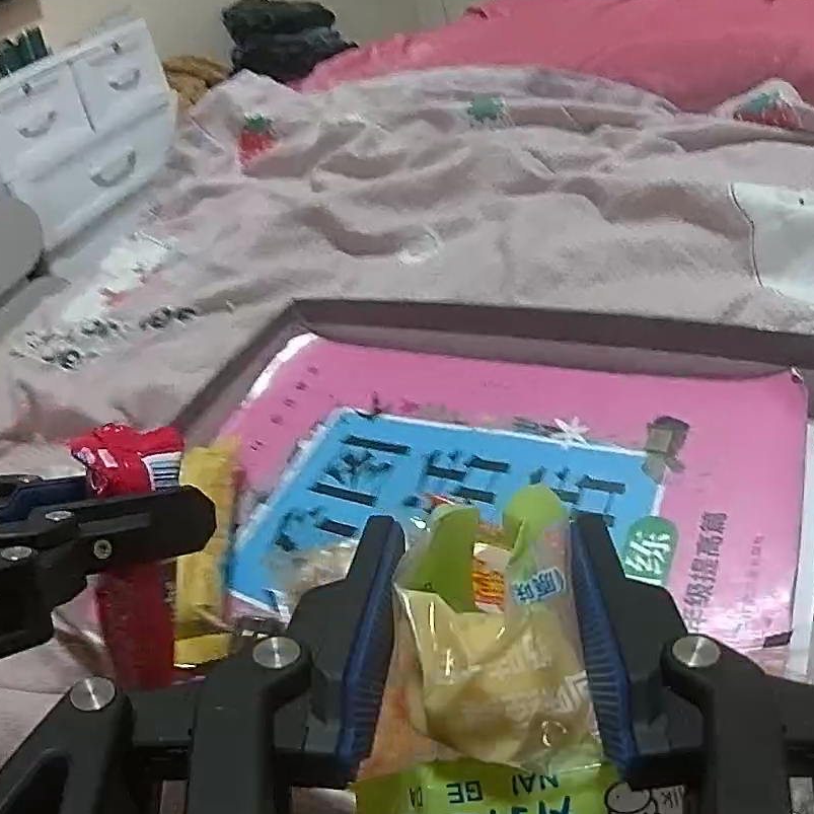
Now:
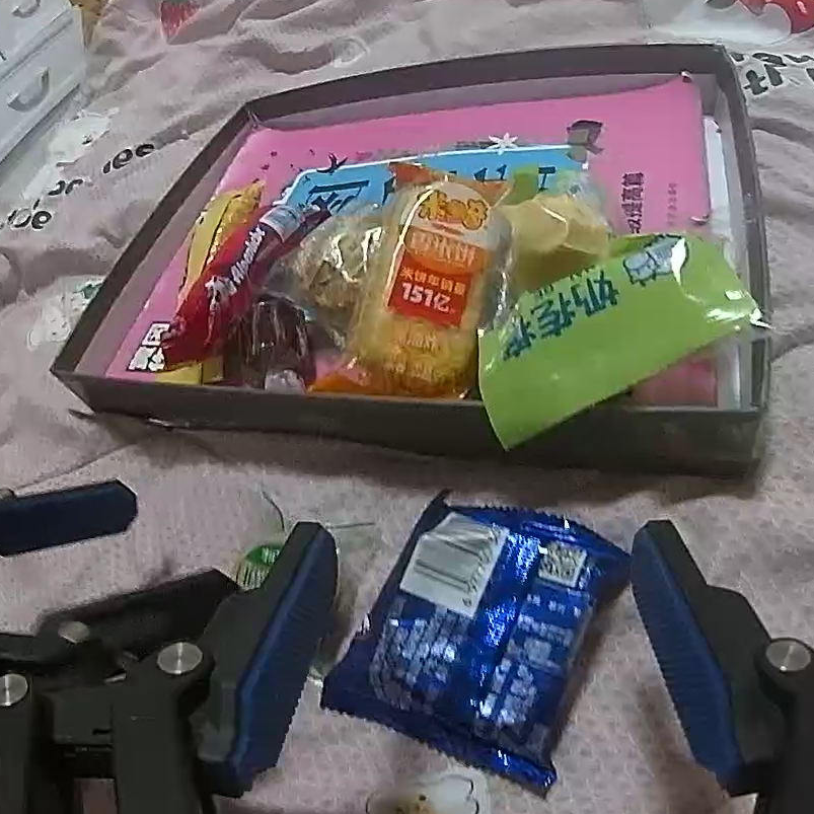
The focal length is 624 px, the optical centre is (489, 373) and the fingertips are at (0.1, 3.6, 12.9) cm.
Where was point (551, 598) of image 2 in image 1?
out of view
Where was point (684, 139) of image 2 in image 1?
[782, 472]
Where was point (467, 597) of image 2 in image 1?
out of view
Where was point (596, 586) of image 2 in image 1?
out of view
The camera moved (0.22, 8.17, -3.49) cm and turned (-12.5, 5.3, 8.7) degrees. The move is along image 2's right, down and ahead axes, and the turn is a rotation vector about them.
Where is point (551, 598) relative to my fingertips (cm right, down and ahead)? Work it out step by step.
In image 1: out of view, so can't triangulate
Depth by eye ≈ 14.9 cm
Right of the camera ≈ 1.6 cm
Down from the camera ≈ 5.7 cm
Offset = (right, down, depth) − fingertips = (1.6, 5.7, 14.9) − (0.1, 3.6, 12.9) = (1.5, 2.1, 2.0) cm
Between the fingers? no
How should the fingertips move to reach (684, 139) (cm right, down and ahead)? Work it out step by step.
In image 1: (782, 472)
Lens distortion: too large to triangulate
Depth by eye ≈ 26.9 cm
Right of the camera ≈ 9.2 cm
Down from the camera ≈ -11.0 cm
Offset = (right, down, depth) − fingertips = (9.2, -11.0, 26.9) − (0.1, 3.6, 12.9) = (9.1, -14.6, 14.0) cm
Between the fingers? no
